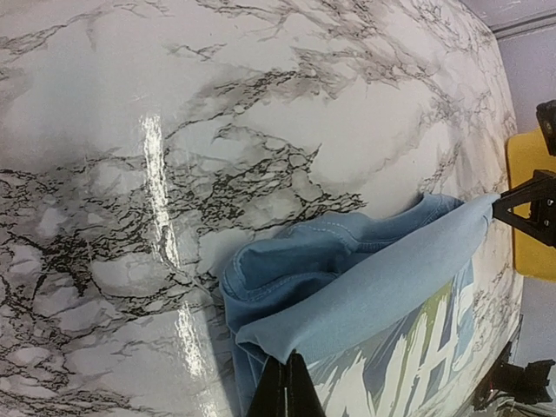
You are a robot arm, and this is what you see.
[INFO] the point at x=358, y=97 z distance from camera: 21.1cm.
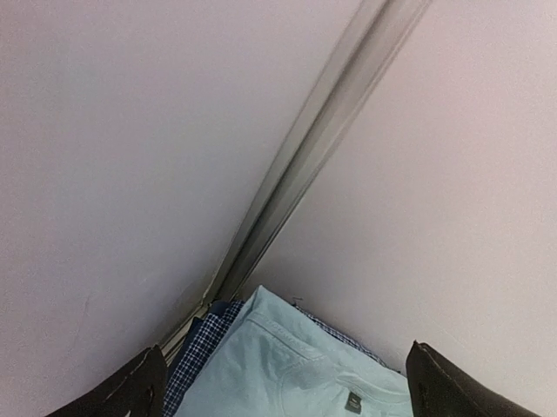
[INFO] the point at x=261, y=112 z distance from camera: 14.5cm.
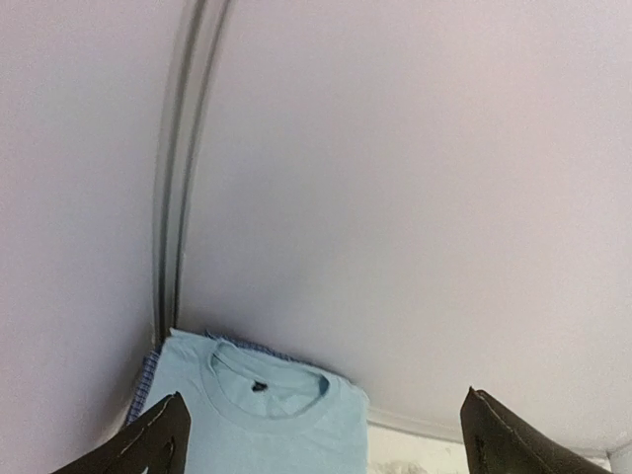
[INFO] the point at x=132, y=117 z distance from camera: 22.5cm.
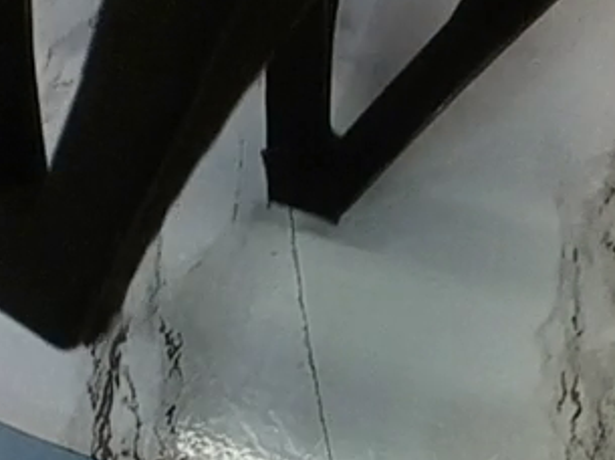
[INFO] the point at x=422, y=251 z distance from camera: 13.9cm.
